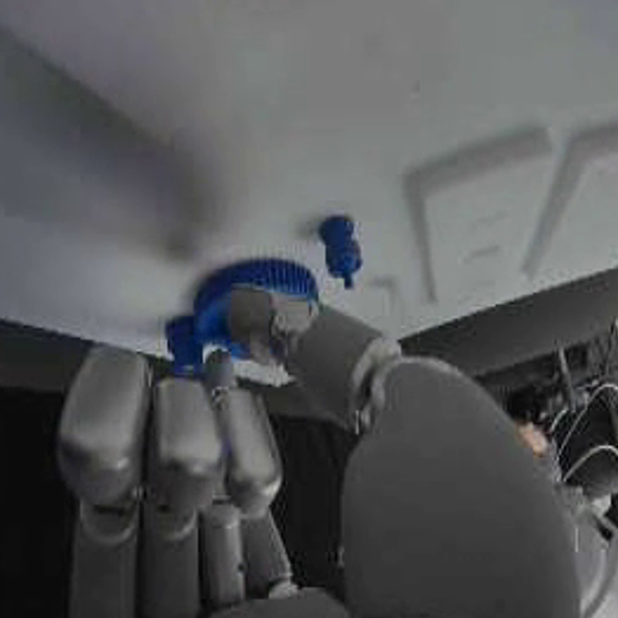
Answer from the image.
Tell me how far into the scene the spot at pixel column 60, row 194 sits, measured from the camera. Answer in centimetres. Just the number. 7.5
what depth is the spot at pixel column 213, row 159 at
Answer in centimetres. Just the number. 8.6
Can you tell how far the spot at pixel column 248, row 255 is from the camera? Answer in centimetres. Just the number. 13.0
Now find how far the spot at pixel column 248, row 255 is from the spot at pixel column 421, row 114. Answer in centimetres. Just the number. 7.7
